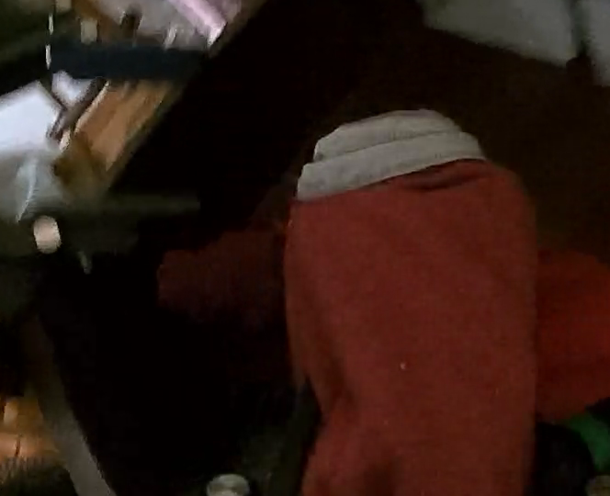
Prompt: In terms of depth, which comes first from the camera: the spot at (424, 483) or the spot at (358, 226)?
Response: spot at (424, 483)

Prompt: Compare the depth of the spot at (27, 30) and the spot at (208, 12); which is closer to the camera?
Response: spot at (27, 30)

Prompt: What's the camera depth reading for the spot at (546, 102) (centimeters)? Just the number.
Response: 21.9

Prompt: How far into the scene is the pale waistband located at (390, 158), counting from the camera (centimeters)? Just the number.
Response: 12.5

Prompt: I want to know how far the spot at (27, 30) is from the spot at (342, 443). Use centimeters. Just the number.
Response: 17.3

Prompt: What's the depth to the spot at (283, 456) (centimeters)? Just the number.
Response: 8.8

Prompt: Could you tell me how far apart the pale waistband located at (390, 158) and the spot at (283, 456) really are (centimeters)? Just the number.
Response: 6.9

Prompt: Depth reading at the spot at (342, 443) (centimeters)? Just the number.
Response: 8.5

